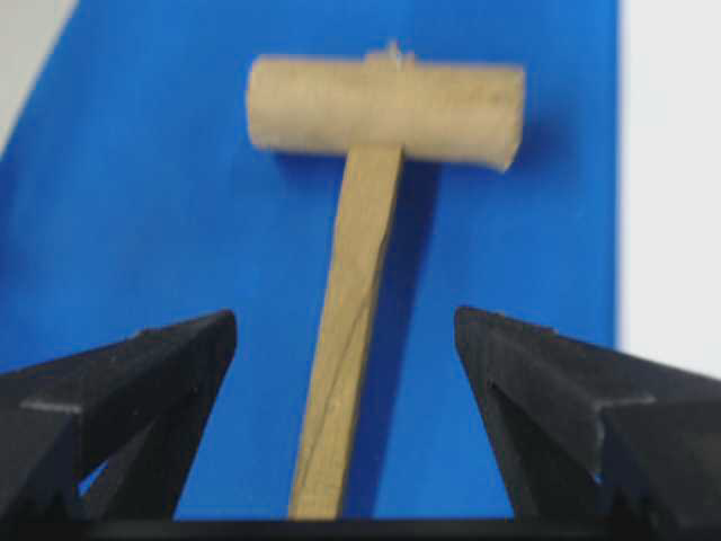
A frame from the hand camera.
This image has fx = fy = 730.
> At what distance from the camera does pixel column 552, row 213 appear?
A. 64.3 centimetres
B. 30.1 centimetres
B
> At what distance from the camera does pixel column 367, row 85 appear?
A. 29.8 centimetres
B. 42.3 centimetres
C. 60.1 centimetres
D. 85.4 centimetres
A
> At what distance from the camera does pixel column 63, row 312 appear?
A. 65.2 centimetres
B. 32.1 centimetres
B
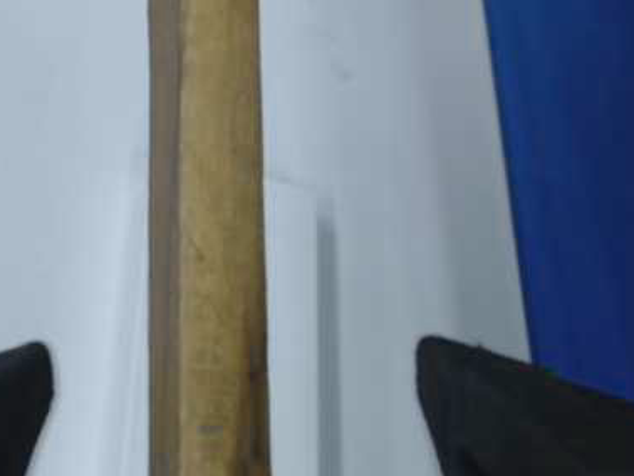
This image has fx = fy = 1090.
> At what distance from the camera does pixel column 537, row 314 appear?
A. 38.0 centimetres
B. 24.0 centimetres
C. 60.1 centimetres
A
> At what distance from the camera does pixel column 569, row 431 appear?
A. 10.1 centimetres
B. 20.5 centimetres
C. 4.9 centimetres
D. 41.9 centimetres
A
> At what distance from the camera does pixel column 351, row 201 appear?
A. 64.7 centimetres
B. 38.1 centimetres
B
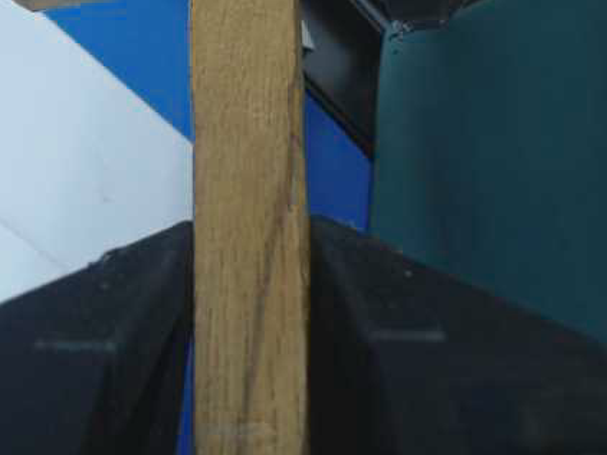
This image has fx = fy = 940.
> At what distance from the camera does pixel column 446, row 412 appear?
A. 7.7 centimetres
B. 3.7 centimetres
A
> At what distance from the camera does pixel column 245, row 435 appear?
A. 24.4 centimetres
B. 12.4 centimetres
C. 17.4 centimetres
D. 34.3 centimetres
B
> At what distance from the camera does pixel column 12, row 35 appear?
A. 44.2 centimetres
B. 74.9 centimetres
A
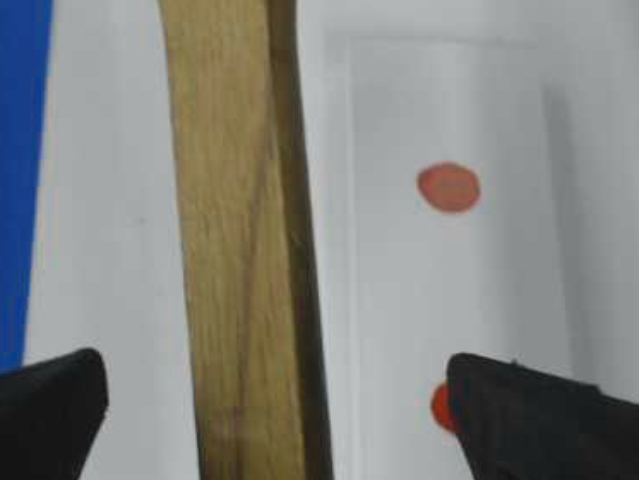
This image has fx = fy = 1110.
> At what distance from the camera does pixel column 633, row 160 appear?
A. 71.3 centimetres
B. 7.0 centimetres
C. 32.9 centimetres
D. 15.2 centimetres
C
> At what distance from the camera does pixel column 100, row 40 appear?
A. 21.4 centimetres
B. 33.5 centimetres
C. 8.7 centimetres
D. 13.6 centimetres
B
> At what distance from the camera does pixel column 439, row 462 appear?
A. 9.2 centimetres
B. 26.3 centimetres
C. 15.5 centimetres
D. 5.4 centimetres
B
